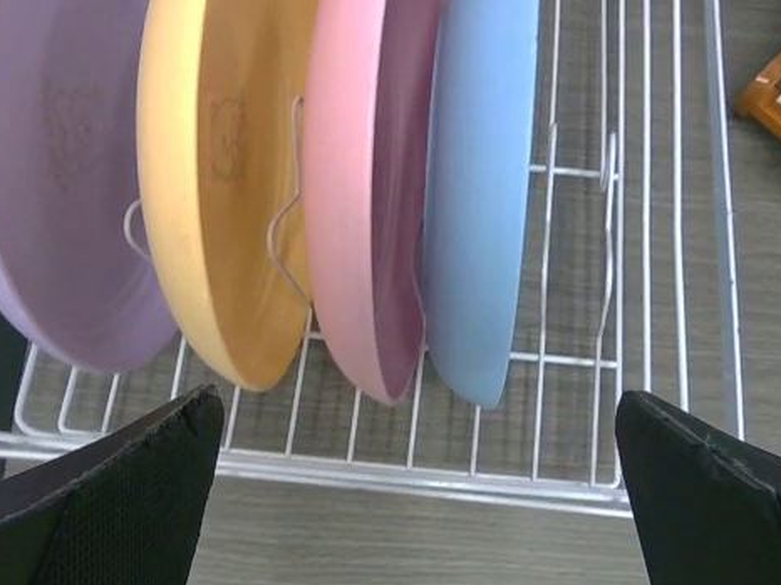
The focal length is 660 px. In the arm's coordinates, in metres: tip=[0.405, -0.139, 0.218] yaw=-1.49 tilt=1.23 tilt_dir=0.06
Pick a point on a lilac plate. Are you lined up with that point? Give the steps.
Lilac plate: pixel (37, 155)
Where the gripper would land if lowered straight down: (403, 494)
Offset right in the picture ≈ -0.140 m
Offset up in the picture ≈ 0.107 m
Picture right, in the arm's axes = (cos(yaw), sin(yaw)) = (cos(-1.49), sin(-1.49)) = (0.081, -0.997)
Picture up, in the arm's axes = (-sin(yaw), cos(yaw)) = (0.997, 0.081)
Move = offset right × picture right + offset up × picture up = -0.140 × (0.081, -0.997) + 0.107 × (0.997, 0.081) = (0.095, 0.148) m
Target = tip + move = (0.405, -0.139) + (0.095, 0.148) = (0.500, 0.009) m
Distance to move = √(0.095² + 0.148²) = 0.176 m
Lined up (within 0.02 m)? 0.176 ≥ 0.02, so no
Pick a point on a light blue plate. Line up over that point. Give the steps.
Light blue plate: pixel (483, 155)
Where the gripper would land if lowered straight down: (403, 494)
Offset right in the picture ≈ 0.016 m
Offset up in the picture ≈ 0.073 m
Picture right, in the arm's axes = (cos(yaw), sin(yaw)) = (cos(-1.49), sin(-1.49)) = (0.081, -0.997)
Picture up, in the arm's axes = (-sin(yaw), cos(yaw)) = (0.997, 0.081)
Move = offset right × picture right + offset up × picture up = 0.016 × (0.081, -0.997) + 0.073 × (0.997, 0.081) = (0.074, -0.010) m
Target = tip + move = (0.405, -0.139) + (0.074, -0.010) = (0.479, -0.149) m
Distance to move = √(0.074² + (-0.010)²) = 0.075 m
Lined up before moving (within 0.02 m)? 0.075 ≥ 0.02, so no
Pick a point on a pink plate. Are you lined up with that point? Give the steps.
Pink plate: pixel (372, 171)
Where the gripper would land if lowered straight down: (403, 494)
Offset right in the picture ≈ -0.014 m
Offset up in the picture ≈ 0.070 m
Picture right, in the arm's axes = (cos(yaw), sin(yaw)) = (cos(-1.49), sin(-1.49)) = (0.081, -0.997)
Picture up, in the arm's axes = (-sin(yaw), cos(yaw)) = (0.997, 0.081)
Move = offset right × picture right + offset up × picture up = -0.014 × (0.081, -0.997) + 0.070 × (0.997, 0.081) = (0.069, 0.020) m
Target = tip + move = (0.405, -0.139) + (0.069, 0.020) = (0.474, -0.119) m
Distance to move = √(0.069² + 0.020²) = 0.072 m
Lined up (within 0.02 m)? 0.072 ≥ 0.02, so no
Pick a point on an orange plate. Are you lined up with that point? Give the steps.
Orange plate: pixel (230, 155)
Where the gripper would land if lowered straight down: (403, 494)
Offset right in the picture ≈ -0.077 m
Offset up in the picture ≈ 0.127 m
Picture right, in the arm's axes = (cos(yaw), sin(yaw)) = (cos(-1.49), sin(-1.49)) = (0.081, -0.997)
Picture up, in the arm's axes = (-sin(yaw), cos(yaw)) = (0.997, 0.081)
Move = offset right × picture right + offset up × picture up = -0.077 × (0.081, -0.997) + 0.127 × (0.997, 0.081) = (0.120, 0.087) m
Target = tip + move = (0.405, -0.139) + (0.120, 0.087) = (0.525, -0.052) m
Distance to move = √(0.120² + 0.087²) = 0.148 m
Lined up (within 0.02 m)? 0.148 ≥ 0.02, so no
